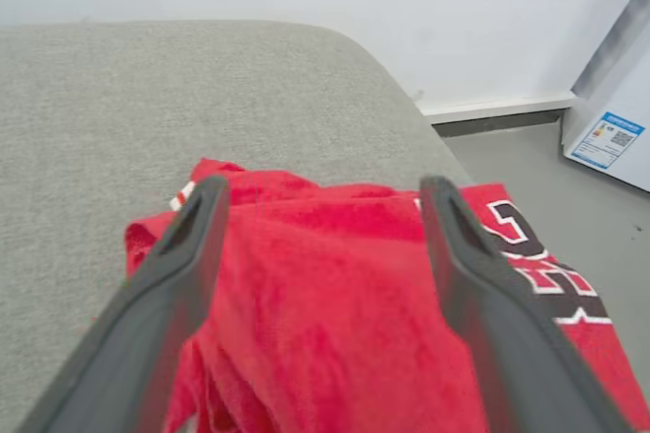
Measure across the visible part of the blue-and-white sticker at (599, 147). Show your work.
Actual size ≈ 11.3 cm
Opposite edges: (584, 163), (626, 119)
Apparent size = √((626 − 584)² + (163 − 119)²) = 61 px
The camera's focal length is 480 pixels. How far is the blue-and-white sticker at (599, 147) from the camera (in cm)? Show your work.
Distance from the camera = focal length × actual size ÷ apparent size = 480 × 11.3 ÷ 61 = 88.9 cm
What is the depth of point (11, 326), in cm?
19.2
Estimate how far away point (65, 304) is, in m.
0.204
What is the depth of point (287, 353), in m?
0.162
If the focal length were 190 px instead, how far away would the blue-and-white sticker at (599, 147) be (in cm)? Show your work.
Distance from the camera = focal length × actual size ÷ apparent size = 190 × 11.3 ÷ 61 = 35.2 cm
